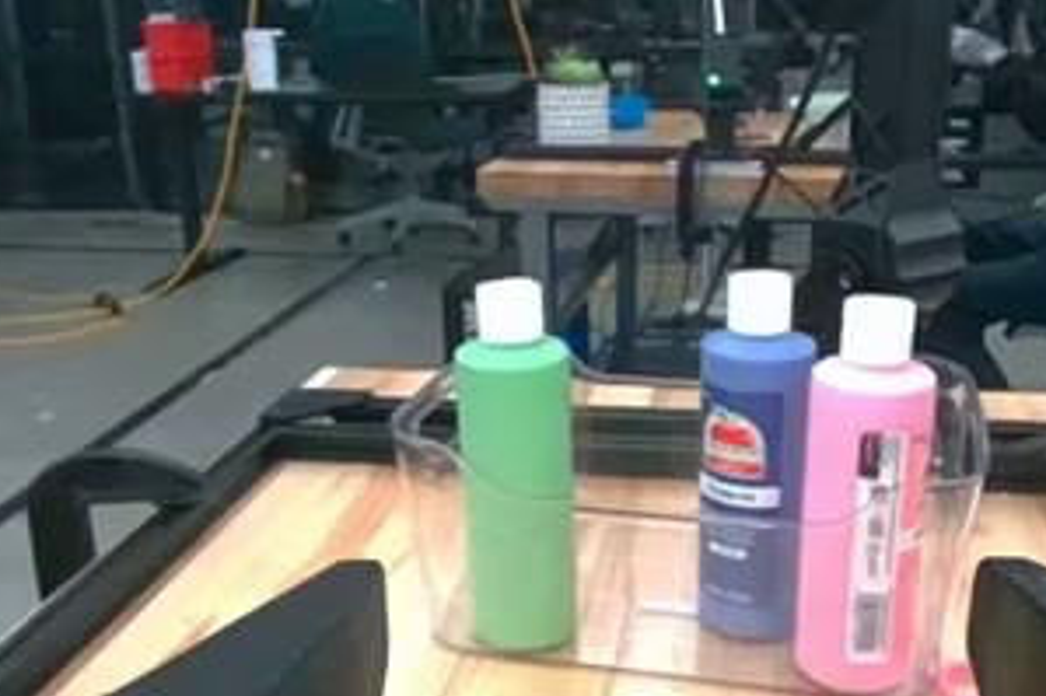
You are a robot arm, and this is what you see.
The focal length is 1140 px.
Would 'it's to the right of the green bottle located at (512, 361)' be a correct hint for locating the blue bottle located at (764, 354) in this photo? yes
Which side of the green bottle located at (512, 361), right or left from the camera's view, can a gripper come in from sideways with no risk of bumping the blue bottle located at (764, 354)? left
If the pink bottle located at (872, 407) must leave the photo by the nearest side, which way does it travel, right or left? right
